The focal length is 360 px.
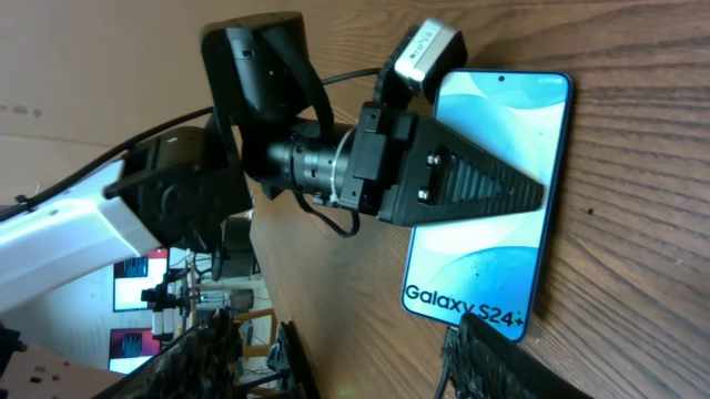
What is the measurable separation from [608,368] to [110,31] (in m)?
0.884

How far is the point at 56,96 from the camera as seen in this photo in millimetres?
689

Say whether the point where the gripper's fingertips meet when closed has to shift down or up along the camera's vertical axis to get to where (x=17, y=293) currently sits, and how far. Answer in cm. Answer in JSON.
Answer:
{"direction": "down", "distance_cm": 3.0}

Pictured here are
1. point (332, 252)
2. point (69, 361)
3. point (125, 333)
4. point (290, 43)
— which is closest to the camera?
point (290, 43)

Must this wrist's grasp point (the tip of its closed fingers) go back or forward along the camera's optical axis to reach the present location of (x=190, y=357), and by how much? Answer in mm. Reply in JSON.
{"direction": "back", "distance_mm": 28}

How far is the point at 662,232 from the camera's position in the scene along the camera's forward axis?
165 mm

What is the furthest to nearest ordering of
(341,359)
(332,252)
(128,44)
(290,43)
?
(128,44) > (332,252) > (341,359) > (290,43)

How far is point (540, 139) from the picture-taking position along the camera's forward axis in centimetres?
21.0

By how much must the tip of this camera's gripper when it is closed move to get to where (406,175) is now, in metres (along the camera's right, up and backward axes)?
(0.033, 0.048, -0.121)

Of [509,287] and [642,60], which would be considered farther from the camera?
[509,287]

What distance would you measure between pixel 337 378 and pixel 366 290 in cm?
14.1

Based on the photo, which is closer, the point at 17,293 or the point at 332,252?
the point at 17,293

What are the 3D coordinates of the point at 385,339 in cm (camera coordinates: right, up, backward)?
(3.4, -14.3, -36.3)

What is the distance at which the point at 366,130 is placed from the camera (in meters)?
0.206

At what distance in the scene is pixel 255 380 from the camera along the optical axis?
19.45 inches

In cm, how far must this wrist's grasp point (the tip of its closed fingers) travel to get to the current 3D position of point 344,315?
36.6

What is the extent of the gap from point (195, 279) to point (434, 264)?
294.8 centimetres

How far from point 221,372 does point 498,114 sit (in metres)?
0.210

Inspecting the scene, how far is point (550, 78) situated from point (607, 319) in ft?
0.442

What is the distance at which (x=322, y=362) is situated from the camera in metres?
0.499

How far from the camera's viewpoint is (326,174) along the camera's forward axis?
238 millimetres

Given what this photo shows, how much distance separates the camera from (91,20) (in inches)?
26.43

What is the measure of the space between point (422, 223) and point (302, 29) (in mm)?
142

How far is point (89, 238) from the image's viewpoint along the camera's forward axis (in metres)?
0.239

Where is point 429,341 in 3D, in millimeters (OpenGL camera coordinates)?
(66, -122, -303)

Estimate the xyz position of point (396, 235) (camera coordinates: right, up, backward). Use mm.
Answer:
(44, -37, -354)
